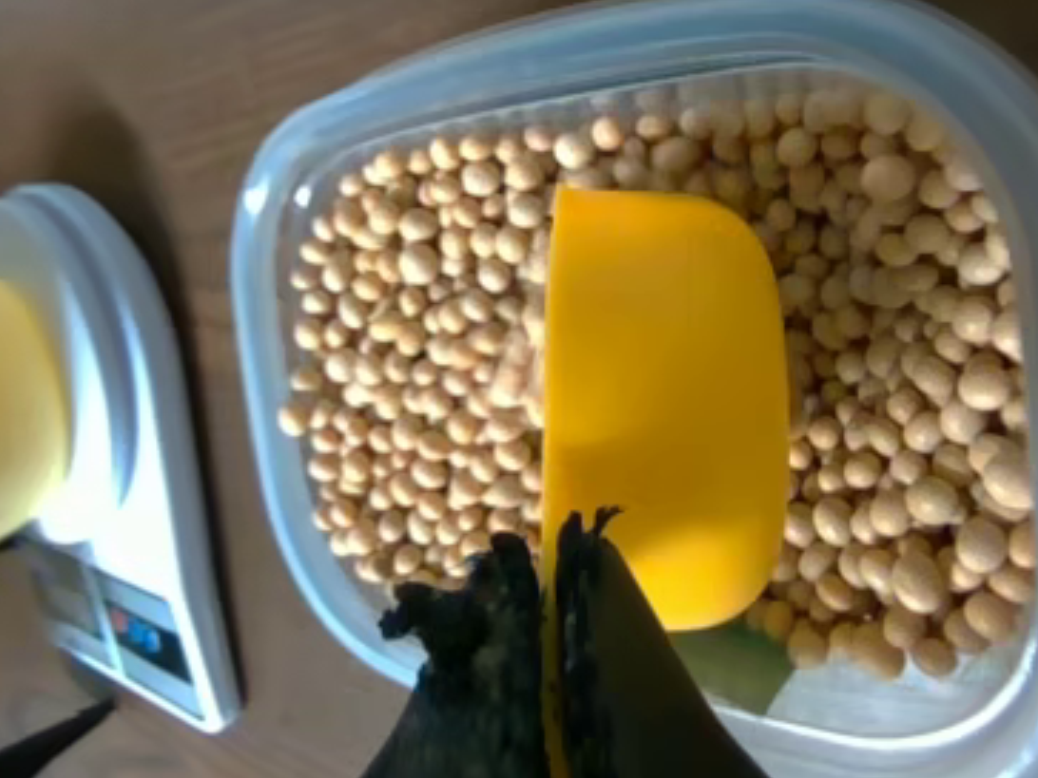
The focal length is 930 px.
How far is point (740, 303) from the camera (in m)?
0.13
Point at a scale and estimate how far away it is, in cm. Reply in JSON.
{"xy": [112, 540], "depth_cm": 37.5}
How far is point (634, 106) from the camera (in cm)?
15.2
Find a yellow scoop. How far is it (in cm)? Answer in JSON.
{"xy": [663, 303], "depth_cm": 12.2}
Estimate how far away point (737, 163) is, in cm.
15.5
